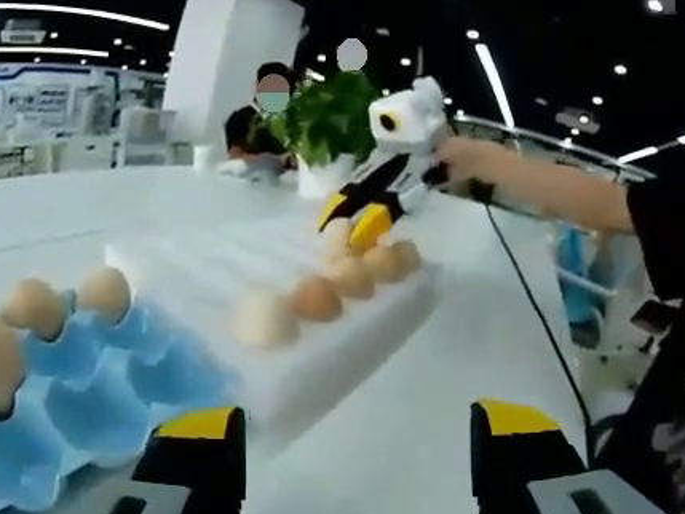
For the log: distance between point <304, 96> and point <446, 227> in m? Roughly 0.496 m.
what is distance of point <297, 197> to the camera
Answer in m. Around 0.845 m.
Work out how much farther point <591, 115> lies from the camera than point <446, 227> does. Answer in m. By about 3.394 m.
I want to know how far point <299, 468> is from the camera. Answer in m. I'd estimate 0.149 m.
